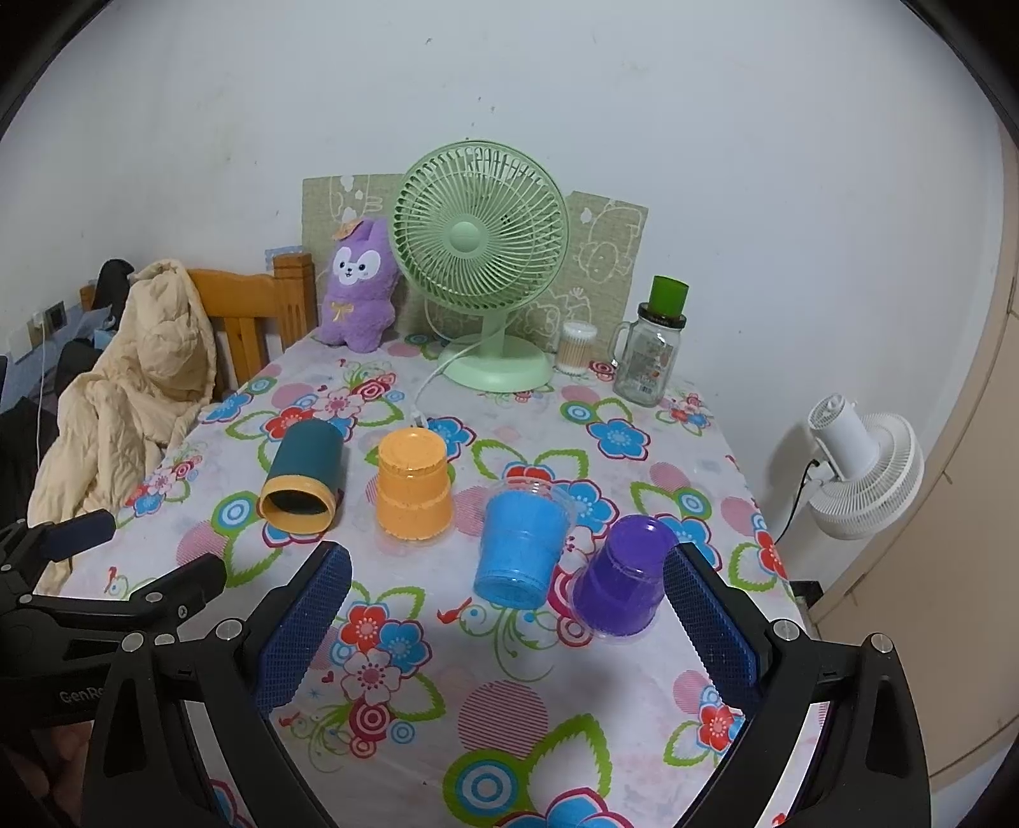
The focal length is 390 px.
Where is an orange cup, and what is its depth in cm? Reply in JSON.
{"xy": [413, 485], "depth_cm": 28.2}
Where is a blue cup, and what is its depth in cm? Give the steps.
Pixel: (523, 551)
Opposite edges: (480, 542), (560, 556)
Size in the image = sqrt((560 - 480)**2 + (556 - 542)**2) = 81 px
Actual size ~ 5.9 cm
Depth = focal length * actual size / size in the image = 390 * 5.9 / 81 = 28.4 cm
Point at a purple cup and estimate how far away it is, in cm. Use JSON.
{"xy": [628, 586], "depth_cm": 23.2}
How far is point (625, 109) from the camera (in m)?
0.425
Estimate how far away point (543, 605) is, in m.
0.283
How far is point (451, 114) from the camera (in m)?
0.458
